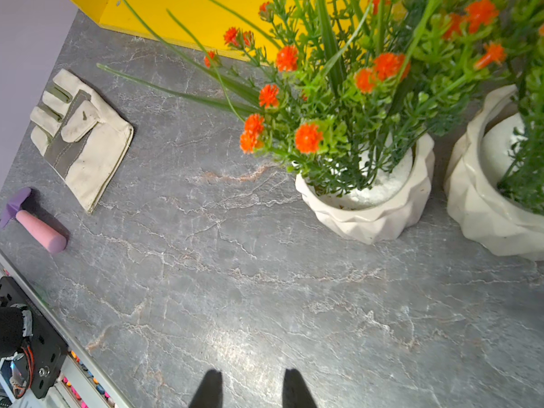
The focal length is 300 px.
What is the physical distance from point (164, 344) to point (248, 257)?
0.13 m

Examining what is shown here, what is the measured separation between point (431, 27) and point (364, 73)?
0.03 metres

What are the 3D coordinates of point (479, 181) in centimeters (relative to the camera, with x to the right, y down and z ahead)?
(10.7, -1.0, 16.8)

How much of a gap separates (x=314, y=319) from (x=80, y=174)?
14.70 inches

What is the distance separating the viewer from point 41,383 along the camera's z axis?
35.3 cm

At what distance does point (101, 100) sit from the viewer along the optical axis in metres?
0.43

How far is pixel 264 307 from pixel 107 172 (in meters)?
0.28

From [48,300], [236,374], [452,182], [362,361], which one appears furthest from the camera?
[48,300]

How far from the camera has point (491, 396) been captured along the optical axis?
0.670ft

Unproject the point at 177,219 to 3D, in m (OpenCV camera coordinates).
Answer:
(-0.109, 0.017, 0.337)

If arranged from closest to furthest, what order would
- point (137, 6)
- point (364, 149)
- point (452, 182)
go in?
point (364, 149) → point (452, 182) → point (137, 6)

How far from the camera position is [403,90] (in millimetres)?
131

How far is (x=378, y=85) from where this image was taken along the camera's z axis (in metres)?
0.11

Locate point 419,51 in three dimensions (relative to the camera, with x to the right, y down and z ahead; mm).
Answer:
(53, -52, 119)

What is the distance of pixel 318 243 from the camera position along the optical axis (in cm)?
27.0

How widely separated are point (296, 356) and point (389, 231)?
12.4cm

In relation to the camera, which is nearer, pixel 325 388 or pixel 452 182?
pixel 452 182

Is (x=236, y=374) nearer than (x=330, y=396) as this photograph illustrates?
No

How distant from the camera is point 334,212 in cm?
19.2

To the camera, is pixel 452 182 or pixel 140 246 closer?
pixel 452 182

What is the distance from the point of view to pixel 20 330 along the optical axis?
0.37 metres

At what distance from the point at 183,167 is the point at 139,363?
20.9 centimetres

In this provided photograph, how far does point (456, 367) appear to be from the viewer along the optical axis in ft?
0.70
